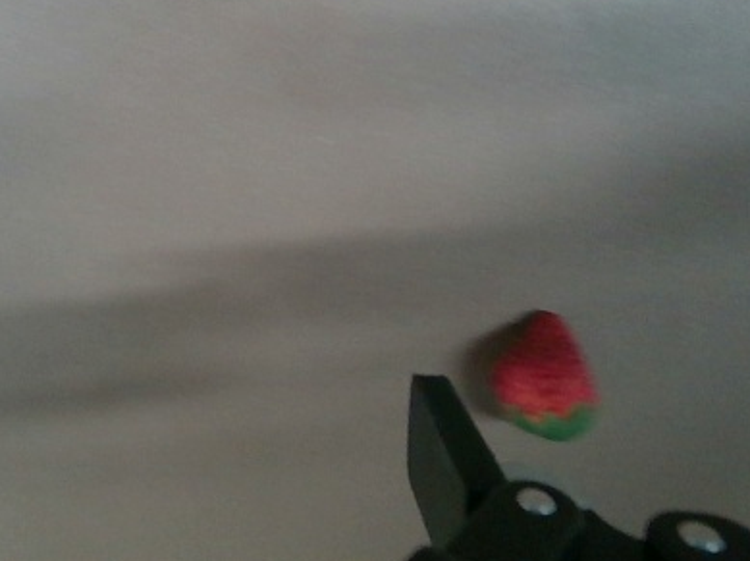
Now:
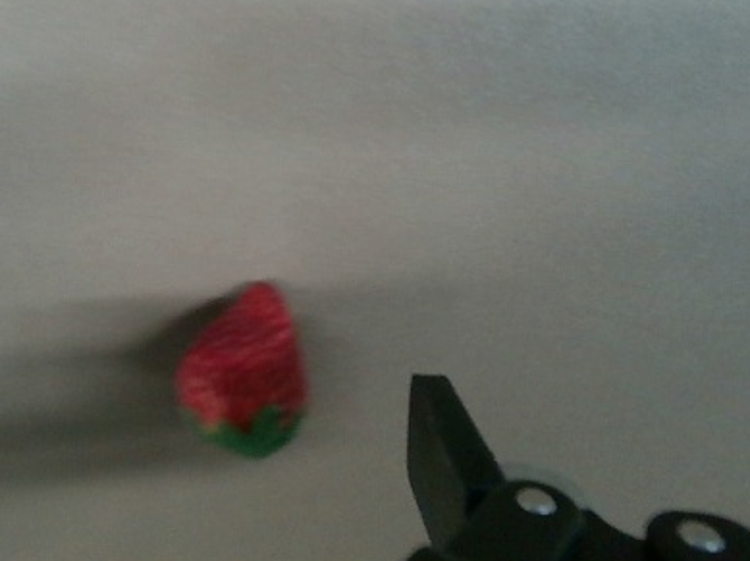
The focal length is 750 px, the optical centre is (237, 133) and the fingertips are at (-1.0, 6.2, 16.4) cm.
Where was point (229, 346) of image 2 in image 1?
[538, 357]
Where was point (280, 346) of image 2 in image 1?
[580, 358]
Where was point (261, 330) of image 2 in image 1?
[560, 346]
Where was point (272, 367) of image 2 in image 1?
[575, 375]
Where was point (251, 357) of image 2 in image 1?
[559, 367]
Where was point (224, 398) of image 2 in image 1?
[546, 397]
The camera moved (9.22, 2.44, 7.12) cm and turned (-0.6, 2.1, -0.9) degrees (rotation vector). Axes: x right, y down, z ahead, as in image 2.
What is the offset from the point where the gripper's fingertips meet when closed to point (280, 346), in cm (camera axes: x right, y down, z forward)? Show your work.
Match in image 1: (580, 358)
Lens distortion: small
Corrected for the turn = (580, 358) rotated by (0.6, -2.1, 0.9) degrees = (543, 351)
Parallax in x = 543 - 280 = 263 px
Pixels from centre = 543 - 237 = 306 px
Depth = (focal length · move right - pixels from centre · move ahead) / parallax = (750 · 9.22 - 306 · 7.12) / 263 = (6915 - 2178.72) / 263 = 4736.28 / 263 = 18.0 cm
Right of the camera = (x - centre x) · depth / focal length = (280 - 237) · 18.0 / 750 = 1.0 cm
Down from the camera = (y - centre y) · depth / focal length = (346 - 133) · 18.0 / 750 = 5.1 cm
Offset = (right, down, depth) - fingertips = (1.0, 5.1, 18.0) - (-1.0, 6.2, 16.4) = (2.0, -1.1, 1.6) cm
Would the fingertips close on that exact spot? no
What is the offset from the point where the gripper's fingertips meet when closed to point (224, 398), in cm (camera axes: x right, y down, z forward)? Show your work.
Match in image 1: (546, 397)
Lens distortion: small
Corrected for the turn = (546, 397) rotated by (0.6, -2.1, 0.9) degrees = (509, 389)
Parallax in x = 509 - 224 = 285 px
Pixels from centre = 509 - 237 = 272 px
Depth = (focal length · move right - pixels from centre · move ahead) / parallax = (750 · 9.22 - 272 · 7.12) / 285 = (6915 - 1936.64) / 285 = 4978.36 / 285 = 17.5 cm
Right of the camera = (x - centre x) · depth / focal length = (224 - 237) · 17.5 / 750 = -0.3 cm
Down from the camera = (y - centre y) · depth / focal length = (398 - 133) · 17.5 / 750 = 6.2 cm
Offset = (right, down, depth) - fingertips = (-0.3, 6.2, 17.5) - (-1.0, 6.2, 16.4) = (0.7, 0.0, 1.1) cm
Would the fingertips close on that exact spot? maybe
